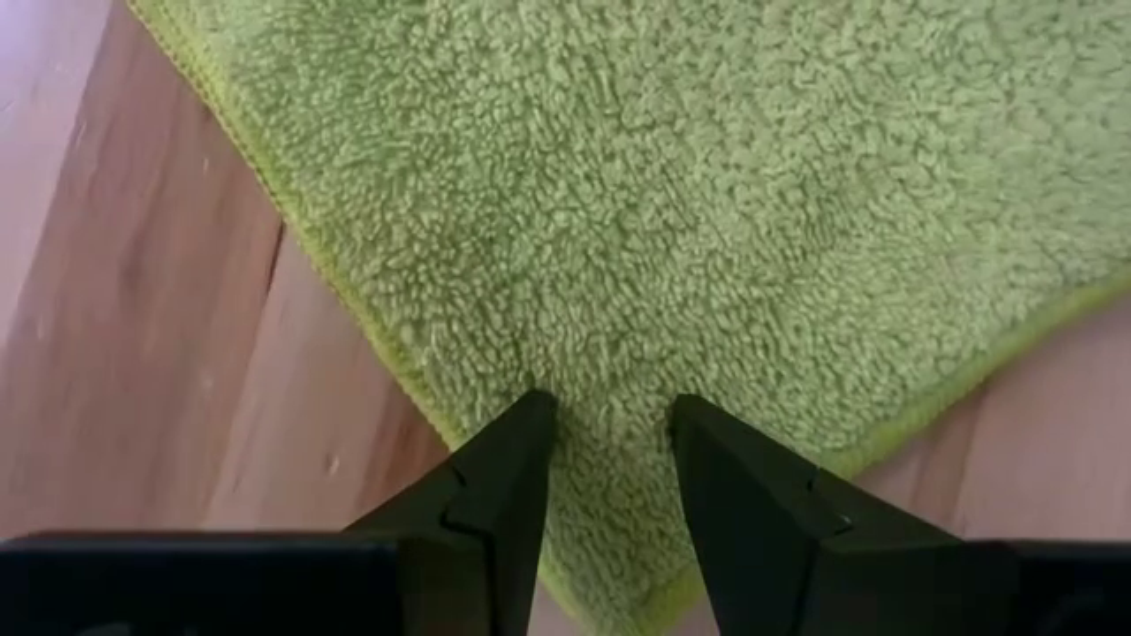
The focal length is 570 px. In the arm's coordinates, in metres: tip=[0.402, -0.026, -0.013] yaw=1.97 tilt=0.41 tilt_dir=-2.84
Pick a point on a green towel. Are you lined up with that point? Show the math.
Green towel: pixel (755, 204)
Going straight down, the gripper lands at: (622, 422)
Offset right in the image: about 0.024 m
Offset up in the image: about 0.041 m
Image right, in the arm's axes = (cos(yaw), sin(yaw)) = (cos(1.97), sin(1.97)) = (-0.389, 0.921)
Image up, in the arm's axes = (-sin(yaw), cos(yaw)) = (-0.921, -0.389)
Move = offset right * image right + offset up * image up = 0.024 * (-0.389, 0.921) + 0.041 * (-0.921, -0.389) = (-0.047, 0.006) m
Target = tip + move = (0.402, -0.026) + (-0.047, 0.006) = (0.355, -0.020) m
Distance to move = sqrt((-0.047)^2 + 0.006^2) = 0.047 m
Lined up (within 0.02 m)? 0.047 >= 0.02, so no
